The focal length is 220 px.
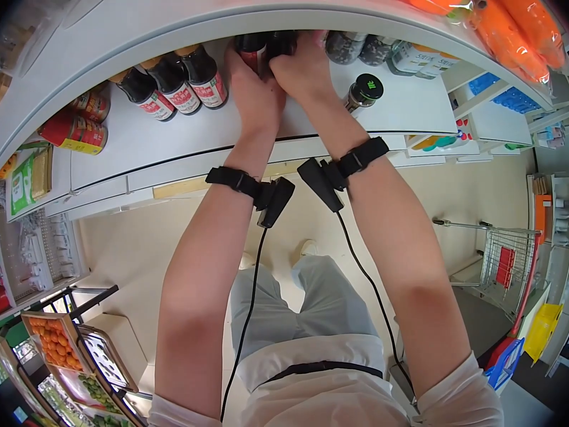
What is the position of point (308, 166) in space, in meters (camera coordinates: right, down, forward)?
(0.029, -0.056, 0.256)

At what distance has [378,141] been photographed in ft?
0.741

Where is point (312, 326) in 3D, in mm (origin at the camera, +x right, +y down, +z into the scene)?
(72, 296, 517)

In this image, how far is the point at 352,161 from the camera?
233mm

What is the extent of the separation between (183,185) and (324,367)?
74.1 cm

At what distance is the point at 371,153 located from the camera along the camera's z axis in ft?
0.741

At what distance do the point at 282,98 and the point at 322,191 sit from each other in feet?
0.450

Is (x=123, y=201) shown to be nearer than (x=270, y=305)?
No

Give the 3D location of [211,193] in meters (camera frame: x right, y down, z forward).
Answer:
(-0.091, -0.025, 0.263)

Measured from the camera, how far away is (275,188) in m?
0.286

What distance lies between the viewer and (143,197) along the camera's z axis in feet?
2.383

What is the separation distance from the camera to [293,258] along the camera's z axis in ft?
4.195

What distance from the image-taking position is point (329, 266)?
0.726m

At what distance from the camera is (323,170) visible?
24.7 cm

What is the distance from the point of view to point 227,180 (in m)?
0.262

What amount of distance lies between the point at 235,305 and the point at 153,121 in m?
0.571

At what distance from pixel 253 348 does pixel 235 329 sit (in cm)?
9.5

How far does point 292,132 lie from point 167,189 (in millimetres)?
619

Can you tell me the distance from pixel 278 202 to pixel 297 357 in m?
0.351
